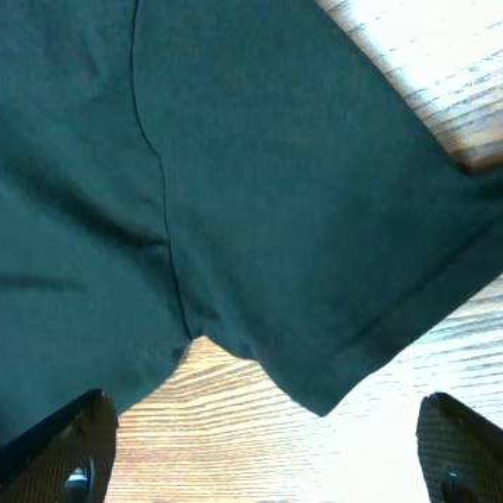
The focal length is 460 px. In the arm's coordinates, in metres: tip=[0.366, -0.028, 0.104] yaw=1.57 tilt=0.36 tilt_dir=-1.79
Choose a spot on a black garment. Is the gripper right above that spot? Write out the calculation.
Black garment: pixel (134, 176)
Where the gripper would land: (354, 251)
Offset right in the image ≈ -0.102 m
Offset up in the image ≈ 0.025 m
Image right, in the arm's axes = (cos(yaw), sin(yaw)) = (cos(1.57), sin(1.57)) = (0.001, 1.000)
Image up, in the arm's axes = (-sin(yaw), cos(yaw)) = (-1.000, 0.001)
Move = offset right * image right + offset up * image up = -0.102 * (0.001, 1.000) + 0.025 * (-1.000, 0.001) = (-0.025, -0.102) m
Goal = tip + move = (0.366, -0.028) + (-0.025, -0.102) = (0.341, -0.130) m
Distance to move = sqrt((-0.025)^2 + (-0.102)^2) = 0.105 m
Lined up (within 0.02 m)? 0.105 >= 0.02, so no
